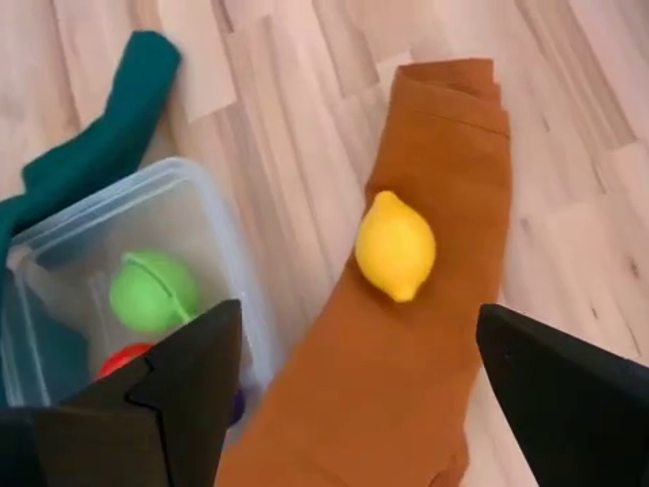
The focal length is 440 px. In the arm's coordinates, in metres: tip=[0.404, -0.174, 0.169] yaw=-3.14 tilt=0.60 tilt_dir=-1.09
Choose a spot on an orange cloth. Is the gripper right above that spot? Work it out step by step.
Orange cloth: pixel (358, 424)
Where the gripper would land: (409, 321)
Gap right in the picture ≈ -0.023 m
Gap up in the picture ≈ -0.049 m
Picture right, in the arm's axes = (cos(yaw), sin(yaw)) = (cos(-3.14), sin(-3.14)) = (-1.000, -0.002)
Picture up, in the arm's axes = (-sin(yaw), cos(yaw)) = (0.002, -1.000)
Move = gap right × picture right + gap up × picture up = -0.023 × (-1.000, -0.002) + (-0.049) × (0.002, -1.000) = (0.023, 0.049) m
New position = tip + move = (0.404, -0.174) + (0.023, 0.049) = (0.427, -0.125) m
Distance to move = √(0.023² + 0.049²) = 0.054 m
Lined up (within 0.02 m)? 0.054 ≥ 0.02, so no
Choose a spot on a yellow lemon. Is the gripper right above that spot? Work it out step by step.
Yellow lemon: pixel (394, 250)
Where the gripper would land: (409, 321)
Gap right in the picture ≈ -0.006 m
Gap up in the picture ≈ 0.037 m
Picture right, in the arm's axes = (cos(yaw), sin(yaw)) = (cos(-3.14), sin(-3.14)) = (-1.000, -0.002)
Picture up, in the arm's axes = (-sin(yaw), cos(yaw)) = (0.002, -1.000)
Move = gap right × picture right + gap up × picture up = -0.006 × (-1.000, -0.002) + 0.037 × (0.002, -1.000) = (0.006, -0.037) m
New position = tip + move = (0.404, -0.174) + (0.006, -0.037) = (0.410, -0.211) m
Distance to move = √(0.006² + (-0.037)²) = 0.037 m
Lined up (within 0.02 m)? 0.037 ≥ 0.02, so no
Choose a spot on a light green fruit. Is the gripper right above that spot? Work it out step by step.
Light green fruit: pixel (153, 286)
Where the gripper would land: (409, 321)
Gap right in the picture ≈ -0.150 m
Gap up in the picture ≈ 0.021 m
Picture right, in the arm's axes = (cos(yaw), sin(yaw)) = (cos(-3.14), sin(-3.14)) = (-1.000, -0.002)
Picture up, in the arm's axes = (-sin(yaw), cos(yaw)) = (0.002, -1.000)
Move = gap right × picture right + gap up × picture up = -0.150 × (-1.000, -0.002) + 0.021 × (0.002, -1.000) = (0.150, -0.021) m
New position = tip + move = (0.404, -0.174) + (0.150, -0.021) = (0.554, -0.195) m
Distance to move = √(0.150² + (-0.021)²) = 0.151 m
Lined up (within 0.02 m)? 0.151 ≥ 0.02, so no
